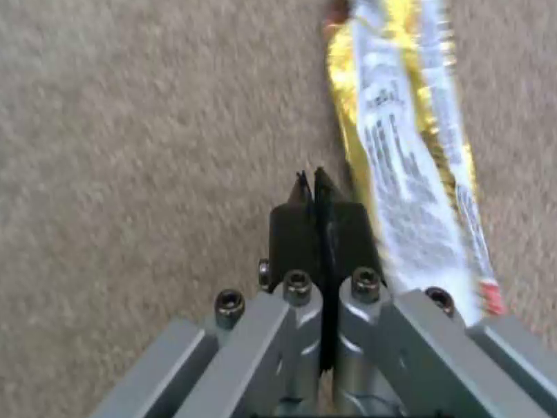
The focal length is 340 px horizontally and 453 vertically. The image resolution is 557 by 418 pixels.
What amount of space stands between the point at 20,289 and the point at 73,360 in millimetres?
28

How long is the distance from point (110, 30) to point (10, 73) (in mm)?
44

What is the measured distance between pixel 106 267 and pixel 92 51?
0.079m

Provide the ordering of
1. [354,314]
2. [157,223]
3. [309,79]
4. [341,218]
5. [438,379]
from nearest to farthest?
1. [438,379]
2. [354,314]
3. [341,218]
4. [157,223]
5. [309,79]

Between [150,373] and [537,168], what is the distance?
0.674ft

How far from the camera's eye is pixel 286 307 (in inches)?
3.27

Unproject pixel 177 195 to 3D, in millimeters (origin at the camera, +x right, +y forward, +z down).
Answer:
(-43, 143, -4)

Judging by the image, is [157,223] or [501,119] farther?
[501,119]

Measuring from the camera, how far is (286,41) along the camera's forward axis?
0.176 m

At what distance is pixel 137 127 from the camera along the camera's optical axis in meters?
0.148

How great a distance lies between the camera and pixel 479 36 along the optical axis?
204 mm

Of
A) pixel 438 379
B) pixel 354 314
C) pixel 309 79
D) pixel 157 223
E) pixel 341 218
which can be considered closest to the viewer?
pixel 438 379

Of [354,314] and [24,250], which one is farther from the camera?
[24,250]

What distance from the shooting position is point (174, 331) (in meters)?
0.077

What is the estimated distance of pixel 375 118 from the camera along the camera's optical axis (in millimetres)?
161

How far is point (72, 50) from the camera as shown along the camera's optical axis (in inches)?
6.04

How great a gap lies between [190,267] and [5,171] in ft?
0.258

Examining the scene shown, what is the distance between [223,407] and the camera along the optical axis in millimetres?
59

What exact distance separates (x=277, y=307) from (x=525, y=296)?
13.9 cm

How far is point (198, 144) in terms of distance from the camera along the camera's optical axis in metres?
0.151

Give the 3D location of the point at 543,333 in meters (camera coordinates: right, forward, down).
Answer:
(0.121, 0.153, 0.043)

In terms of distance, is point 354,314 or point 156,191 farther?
point 156,191

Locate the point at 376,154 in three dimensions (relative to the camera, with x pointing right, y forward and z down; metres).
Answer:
(0.045, 0.155, -0.019)
